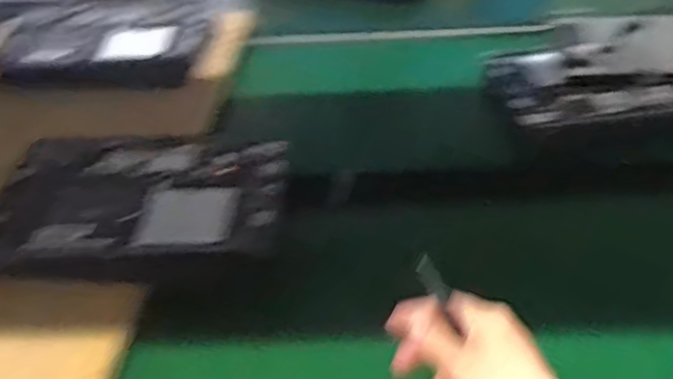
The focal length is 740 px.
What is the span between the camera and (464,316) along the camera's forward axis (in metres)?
0.437

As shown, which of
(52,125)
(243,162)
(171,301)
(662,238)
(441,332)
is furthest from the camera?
(52,125)

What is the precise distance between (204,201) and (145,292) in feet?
0.313

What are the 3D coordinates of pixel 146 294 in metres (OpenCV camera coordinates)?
(-0.165, 0.091, 0.651)

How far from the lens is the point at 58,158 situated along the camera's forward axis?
756 mm

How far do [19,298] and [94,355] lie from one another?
0.534 feet

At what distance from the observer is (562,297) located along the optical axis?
804 mm

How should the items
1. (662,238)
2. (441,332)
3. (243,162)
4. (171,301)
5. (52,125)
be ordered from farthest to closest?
(52,125)
(662,238)
(243,162)
(171,301)
(441,332)

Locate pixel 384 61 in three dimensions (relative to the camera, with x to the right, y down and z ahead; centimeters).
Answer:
(6.6, -17.7, 101.9)

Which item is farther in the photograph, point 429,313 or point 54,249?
point 54,249

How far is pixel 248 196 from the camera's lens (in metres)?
0.680

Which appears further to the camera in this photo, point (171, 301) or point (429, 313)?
point (171, 301)

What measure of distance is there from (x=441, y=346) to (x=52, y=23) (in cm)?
82.8

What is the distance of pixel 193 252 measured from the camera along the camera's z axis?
64.2 centimetres

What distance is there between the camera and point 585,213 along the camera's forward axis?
0.781m

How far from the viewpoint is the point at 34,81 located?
938 millimetres

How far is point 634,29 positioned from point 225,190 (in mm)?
490

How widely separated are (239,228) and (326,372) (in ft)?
0.531

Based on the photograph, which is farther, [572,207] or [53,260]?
[572,207]

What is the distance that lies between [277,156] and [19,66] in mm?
426

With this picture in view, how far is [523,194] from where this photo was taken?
0.770 m

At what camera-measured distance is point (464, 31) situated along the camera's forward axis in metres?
1.029

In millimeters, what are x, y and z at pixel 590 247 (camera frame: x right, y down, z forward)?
(276, 63, 792)
